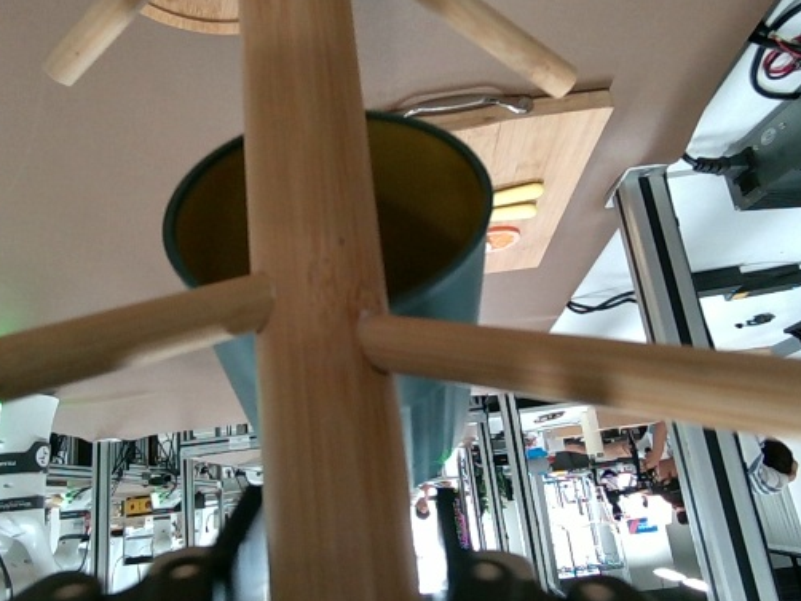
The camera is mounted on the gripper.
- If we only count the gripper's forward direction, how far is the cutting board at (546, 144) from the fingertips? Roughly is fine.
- 13 in
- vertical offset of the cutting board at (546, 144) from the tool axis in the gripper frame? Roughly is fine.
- 6 in up
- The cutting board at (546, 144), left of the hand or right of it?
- right
